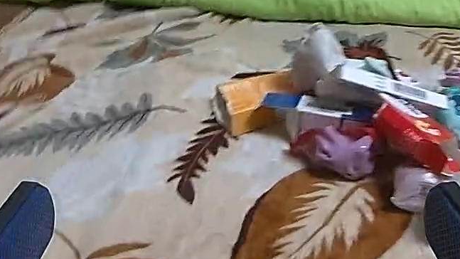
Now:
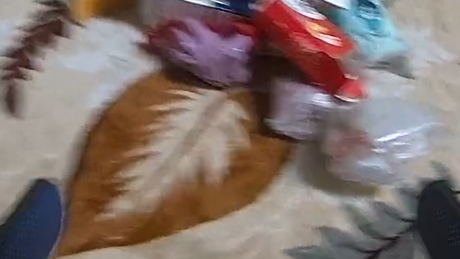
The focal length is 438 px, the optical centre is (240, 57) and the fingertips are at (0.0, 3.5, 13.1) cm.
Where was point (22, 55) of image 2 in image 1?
[194, 161]
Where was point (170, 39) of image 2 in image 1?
[312, 143]
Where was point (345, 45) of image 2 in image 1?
[446, 135]
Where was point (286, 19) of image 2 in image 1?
[397, 119]
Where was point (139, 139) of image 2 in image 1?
[291, 217]
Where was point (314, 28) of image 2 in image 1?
[420, 124]
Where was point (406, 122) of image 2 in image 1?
out of view
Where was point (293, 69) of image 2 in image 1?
[406, 158]
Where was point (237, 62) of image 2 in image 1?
[364, 158]
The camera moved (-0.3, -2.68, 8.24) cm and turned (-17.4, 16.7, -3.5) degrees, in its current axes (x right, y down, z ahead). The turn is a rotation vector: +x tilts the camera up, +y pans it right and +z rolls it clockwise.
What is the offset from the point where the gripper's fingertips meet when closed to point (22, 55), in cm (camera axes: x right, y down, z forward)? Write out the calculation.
Same point in image 1: (194, 161)
Lens distortion: too large to triangulate
Depth ~ 27.0 cm
Right of the camera ~ -14.8 cm
Down from the camera ~ -0.1 cm
Offset = (right, down, depth) - fingertips = (-14.8, -0.1, 27.0) - (0.0, 3.5, 13.1) = (-14.8, -3.6, 13.9) cm
If I closed now, would that point be between the fingertips? no
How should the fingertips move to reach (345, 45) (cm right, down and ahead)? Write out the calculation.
Same point in image 1: (446, 135)
Lens distortion: too large to triangulate
Depth ~ 26.6 cm
Right of the camera = (x - centre x) * depth / focal length = (345 - 240) * 26.6 / 438 = 6.4 cm
Down from the camera = (y - centre y) * depth / focal length = (45 - 57) * 26.6 / 438 = -0.7 cm
Offset = (right, down, depth) - fingertips = (6.4, -0.7, 26.6) - (0.0, 3.5, 13.1) = (6.4, -4.2, 13.5) cm
If I closed now, would that point be between the fingertips? no
